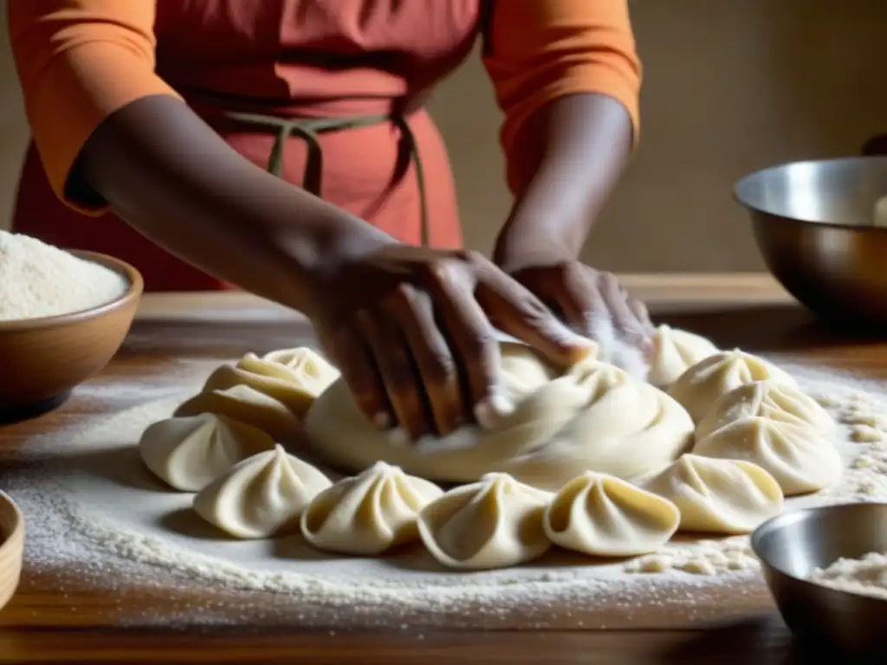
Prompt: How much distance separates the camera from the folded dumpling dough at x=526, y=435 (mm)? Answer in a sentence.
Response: Seen from the camera, the folded dumpling dough at x=526, y=435 lies at a depth of 1247 millimeters.

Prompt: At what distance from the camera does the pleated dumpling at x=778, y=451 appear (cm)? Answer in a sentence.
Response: In camera coordinates, the pleated dumpling at x=778, y=451 has a depth of 125.7 centimeters.

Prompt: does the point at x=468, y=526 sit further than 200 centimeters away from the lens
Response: no

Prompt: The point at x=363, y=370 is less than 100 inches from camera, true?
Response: yes

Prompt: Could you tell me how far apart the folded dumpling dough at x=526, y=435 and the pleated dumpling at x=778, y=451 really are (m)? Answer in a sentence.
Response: In the real scene, the folded dumpling dough at x=526, y=435 and the pleated dumpling at x=778, y=451 are separated by 0.158 meters, point to point.

